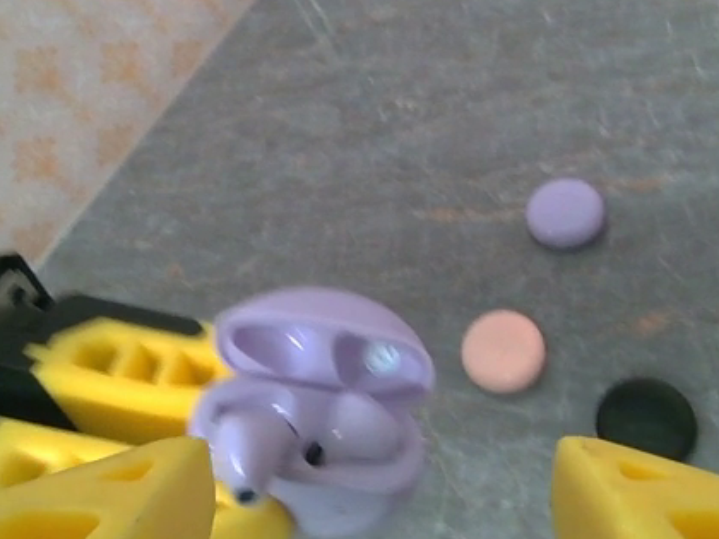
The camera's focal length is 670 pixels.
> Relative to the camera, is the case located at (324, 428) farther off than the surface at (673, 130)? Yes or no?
No
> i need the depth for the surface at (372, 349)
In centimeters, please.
14.2 centimeters
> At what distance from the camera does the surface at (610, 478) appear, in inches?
3.0 inches
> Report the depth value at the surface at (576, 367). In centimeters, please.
38.9 centimeters
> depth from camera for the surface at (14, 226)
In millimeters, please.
722 millimeters
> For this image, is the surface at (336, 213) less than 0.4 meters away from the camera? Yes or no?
No
